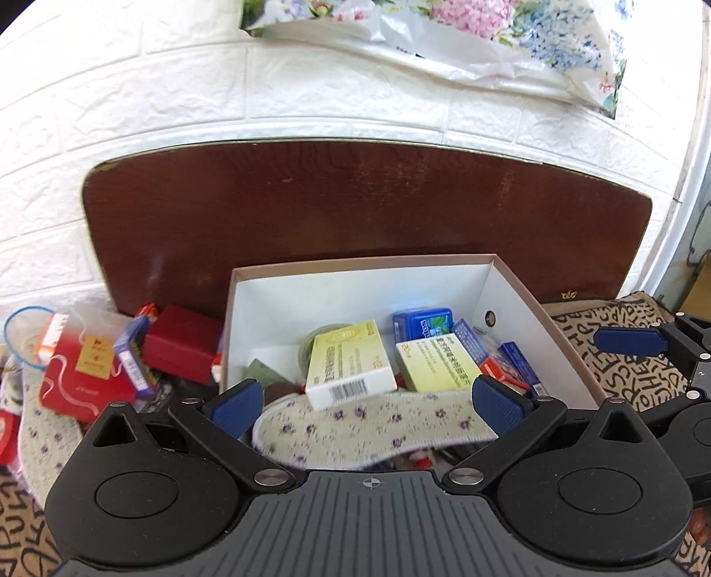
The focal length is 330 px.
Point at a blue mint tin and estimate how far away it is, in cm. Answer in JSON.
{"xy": [422, 322], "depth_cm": 35.0}
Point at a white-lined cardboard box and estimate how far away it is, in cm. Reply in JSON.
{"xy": [502, 289], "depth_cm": 36.9}
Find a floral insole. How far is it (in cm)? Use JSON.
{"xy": [373, 422], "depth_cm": 24.3}
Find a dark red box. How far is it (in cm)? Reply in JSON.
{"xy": [182, 344], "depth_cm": 26.1}
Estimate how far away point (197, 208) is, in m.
0.268
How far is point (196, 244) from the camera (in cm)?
28.8
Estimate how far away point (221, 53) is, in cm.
20.3
